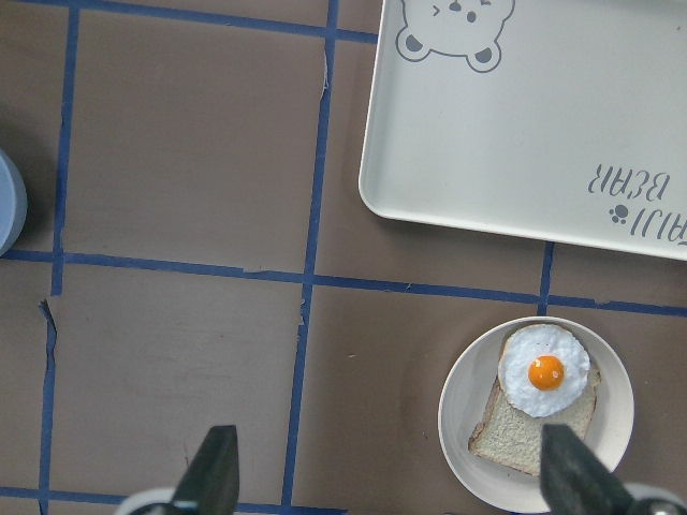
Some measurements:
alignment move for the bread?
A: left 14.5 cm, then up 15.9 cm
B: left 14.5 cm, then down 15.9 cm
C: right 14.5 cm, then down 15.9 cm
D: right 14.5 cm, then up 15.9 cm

C: right 14.5 cm, then down 15.9 cm

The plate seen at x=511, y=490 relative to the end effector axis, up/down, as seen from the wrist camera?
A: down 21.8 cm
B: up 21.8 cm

A: down 21.8 cm

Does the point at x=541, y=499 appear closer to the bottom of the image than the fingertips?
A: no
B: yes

B: yes

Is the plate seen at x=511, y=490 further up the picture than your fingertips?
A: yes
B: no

B: no

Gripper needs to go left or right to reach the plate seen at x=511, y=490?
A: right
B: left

A: right

